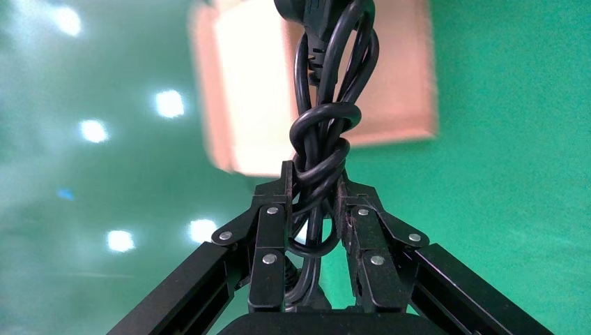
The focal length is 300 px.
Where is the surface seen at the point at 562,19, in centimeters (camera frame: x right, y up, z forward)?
(29.7, 16.9, 33.7)

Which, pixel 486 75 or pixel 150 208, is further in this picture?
pixel 150 208

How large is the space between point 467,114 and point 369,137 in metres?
0.129

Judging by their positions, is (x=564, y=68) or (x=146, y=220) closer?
(x=564, y=68)

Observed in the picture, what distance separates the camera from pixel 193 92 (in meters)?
0.554

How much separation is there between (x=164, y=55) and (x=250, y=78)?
0.639 ft

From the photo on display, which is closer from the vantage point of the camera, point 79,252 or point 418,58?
point 418,58

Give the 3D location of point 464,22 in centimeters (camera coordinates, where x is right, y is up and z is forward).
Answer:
(20.9, 18.4, 37.3)

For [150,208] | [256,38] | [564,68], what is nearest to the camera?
[564,68]

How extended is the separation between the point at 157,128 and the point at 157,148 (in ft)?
0.130

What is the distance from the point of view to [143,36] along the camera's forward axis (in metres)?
0.579

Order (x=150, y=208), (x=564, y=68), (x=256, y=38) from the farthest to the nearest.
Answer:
(x=150, y=208) → (x=256, y=38) → (x=564, y=68)

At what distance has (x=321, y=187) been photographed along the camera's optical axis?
0.148 metres

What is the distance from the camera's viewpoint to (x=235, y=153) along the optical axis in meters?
0.536

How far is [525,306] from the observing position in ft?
1.301

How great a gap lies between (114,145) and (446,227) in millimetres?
669

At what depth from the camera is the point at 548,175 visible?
0.364m

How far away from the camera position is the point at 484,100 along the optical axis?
1.243 ft

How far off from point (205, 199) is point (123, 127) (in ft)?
0.828

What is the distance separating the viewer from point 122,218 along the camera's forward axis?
69.5 centimetres

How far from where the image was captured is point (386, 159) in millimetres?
439

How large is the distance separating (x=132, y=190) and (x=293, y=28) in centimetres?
49.2

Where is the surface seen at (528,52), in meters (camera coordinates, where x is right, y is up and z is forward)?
(0.273, 0.139, 0.353)
